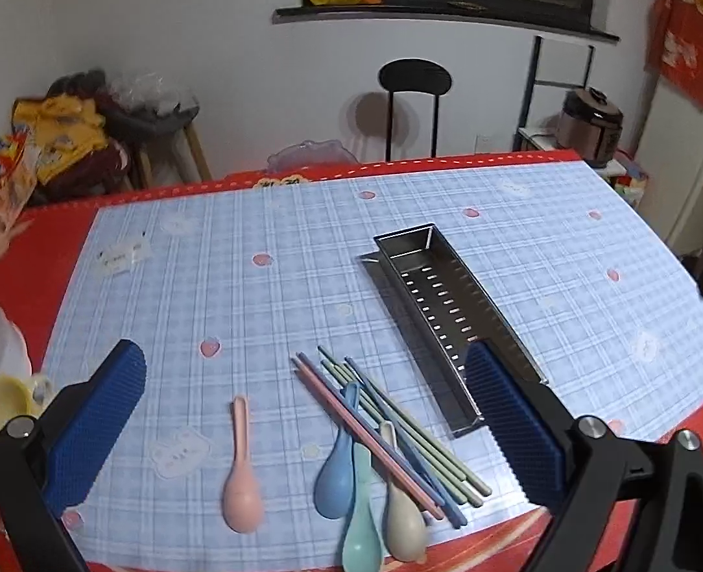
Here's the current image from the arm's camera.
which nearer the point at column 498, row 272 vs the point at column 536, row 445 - The point at column 536, row 445.
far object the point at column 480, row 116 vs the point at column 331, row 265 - The point at column 480, row 116.
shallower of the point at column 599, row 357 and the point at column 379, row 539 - The point at column 379, row 539.
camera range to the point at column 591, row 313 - 20in.
